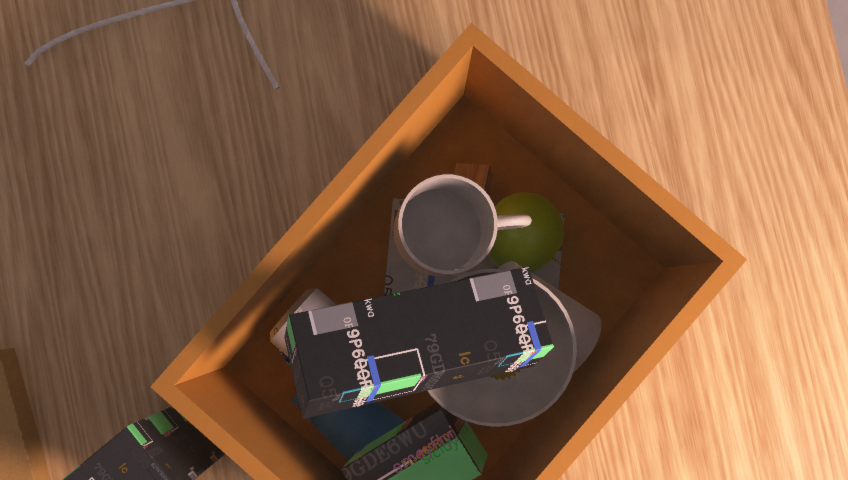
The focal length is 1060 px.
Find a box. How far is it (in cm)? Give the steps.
Location: (415, 341)
Opposite edges: (407, 291), (429, 389)
Span in pixels = sqrt((429 - 407)^2 + (389 - 291)^2) = 100 px
Physical span ≈ 8.4 cm
Depth = focal length * physical span / span in pixels = 1060 * 8.4 / 100 = 89.0 cm
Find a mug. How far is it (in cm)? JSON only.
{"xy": [449, 225], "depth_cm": 100.3}
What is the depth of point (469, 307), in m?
0.854
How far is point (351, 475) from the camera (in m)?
0.929
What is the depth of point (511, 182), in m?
1.090
